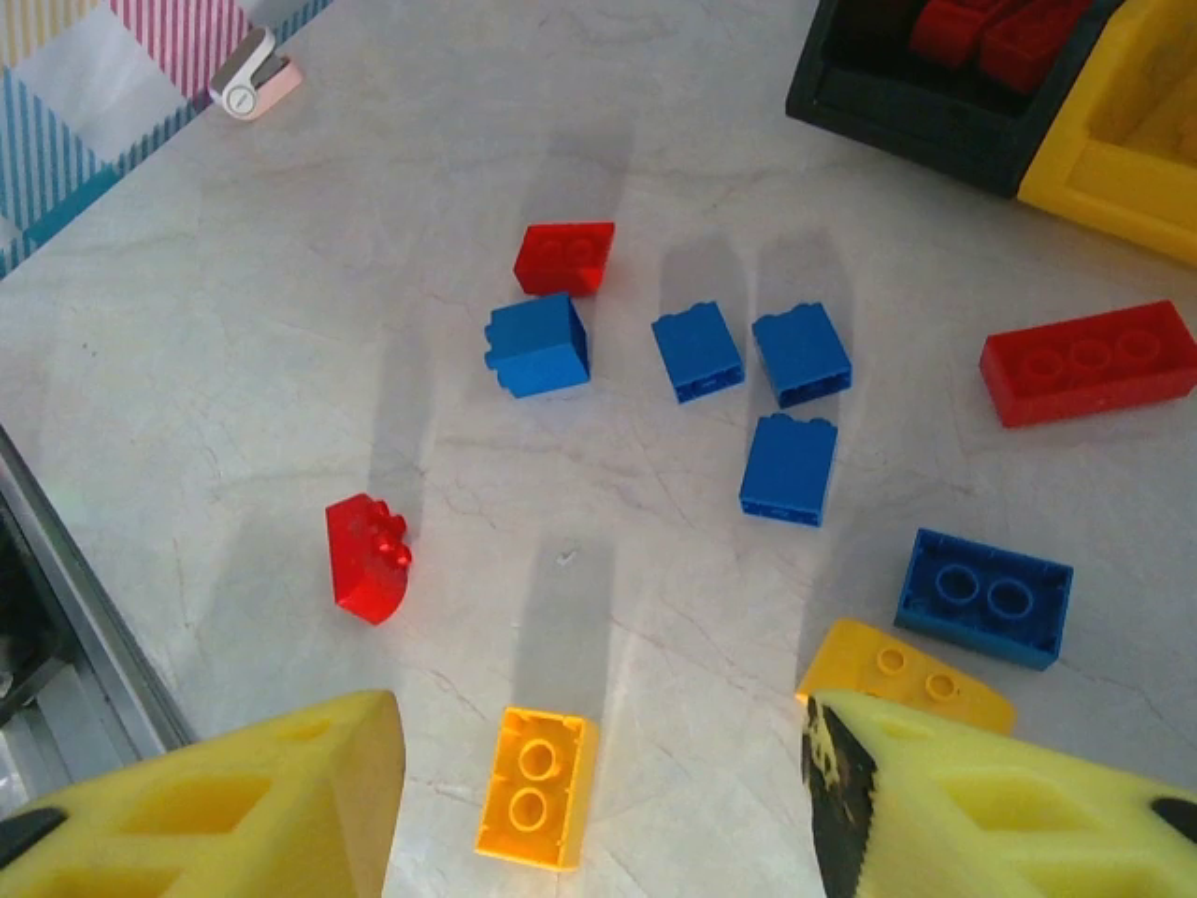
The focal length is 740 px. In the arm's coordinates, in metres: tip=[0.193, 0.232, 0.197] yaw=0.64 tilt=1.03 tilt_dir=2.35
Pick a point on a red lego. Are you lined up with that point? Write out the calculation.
Red lego: pixel (1128, 356)
Going straight down, the gripper lands at: (734, 834)
Offset right in the image: about 0.163 m
Offset up in the image: about 0.148 m
Image right, in the arm's axes = (cos(yaw), sin(yaw)) = (cos(0.64), sin(0.64)) = (0.802, 0.597)
Image up, in the arm's axes = (-sin(yaw), cos(yaw)) = (-0.597, 0.802)
Move = offset right * image right + offset up * image up = 0.163 * (0.802, 0.597) + 0.148 * (-0.597, 0.802) = (0.042, 0.216) m
New position = tip + move = (0.193, 0.232) + (0.042, 0.216) = (0.235, 0.448) m
Length of the move = sqrt(0.042^2 + 0.216^2) = 0.220 m
Lined up (within 0.02 m)? 0.220 >= 0.02, so no
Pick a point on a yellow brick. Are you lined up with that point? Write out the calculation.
Yellow brick: pixel (537, 796)
Going straight down, the gripper lands at: (734, 834)
Offset right in the image: about -0.063 m
Offset up in the image: about 0.012 m
Image right, in the arm's axes = (cos(yaw), sin(yaw)) = (cos(0.64), sin(0.64)) = (0.802, 0.597)
Image up, in the arm's axes = (-sin(yaw), cos(yaw)) = (-0.597, 0.802)
Move = offset right * image right + offset up * image up = -0.063 * (0.802, 0.597) + 0.012 * (-0.597, 0.802) = (-0.058, -0.028) m
New position = tip + move = (0.193, 0.232) + (-0.058, -0.028) = (0.135, 0.204) m
Length of the move = sqrt((-0.058)^2 + (-0.028)^2) = 0.064 m
Lined up (within 0.02 m)? 0.064 >= 0.02, so no
